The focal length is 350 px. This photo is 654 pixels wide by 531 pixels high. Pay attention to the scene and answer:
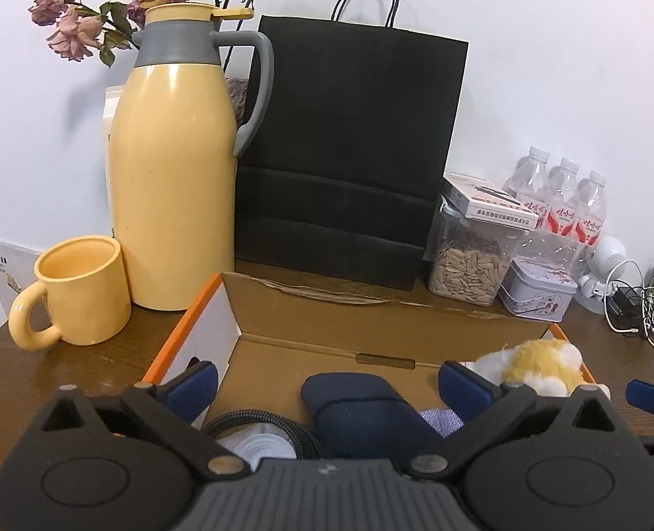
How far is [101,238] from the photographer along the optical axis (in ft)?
1.017

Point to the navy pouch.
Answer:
[359, 414]

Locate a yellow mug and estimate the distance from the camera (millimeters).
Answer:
(77, 289), 248 millimeters

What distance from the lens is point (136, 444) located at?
0.058m

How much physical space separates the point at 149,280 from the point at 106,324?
6.5cm

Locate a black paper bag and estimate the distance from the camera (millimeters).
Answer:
[345,164], 408 millimeters

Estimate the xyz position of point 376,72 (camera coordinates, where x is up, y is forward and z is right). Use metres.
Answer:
(0.225, 0.355, 0.057)

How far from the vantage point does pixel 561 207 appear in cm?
44.2

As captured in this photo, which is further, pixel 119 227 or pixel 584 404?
pixel 119 227

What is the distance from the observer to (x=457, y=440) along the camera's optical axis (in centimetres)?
6.6

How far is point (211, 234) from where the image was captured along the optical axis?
33.9cm

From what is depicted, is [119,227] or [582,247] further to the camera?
[582,247]

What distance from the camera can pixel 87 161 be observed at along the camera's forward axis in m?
0.555

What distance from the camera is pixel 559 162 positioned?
455 millimetres

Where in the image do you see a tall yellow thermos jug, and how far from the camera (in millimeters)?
(172,178), 287 millimeters

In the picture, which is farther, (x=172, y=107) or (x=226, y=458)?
(x=172, y=107)

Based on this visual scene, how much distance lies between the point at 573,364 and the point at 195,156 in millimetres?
345

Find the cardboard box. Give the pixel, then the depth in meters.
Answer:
(293, 340), 0.321 meters

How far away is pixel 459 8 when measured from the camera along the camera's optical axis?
0.378 metres

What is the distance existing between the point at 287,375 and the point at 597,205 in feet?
1.759

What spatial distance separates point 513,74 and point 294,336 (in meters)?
0.482

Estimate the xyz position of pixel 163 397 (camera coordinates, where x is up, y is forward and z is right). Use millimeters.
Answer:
(-41, 96, -52)
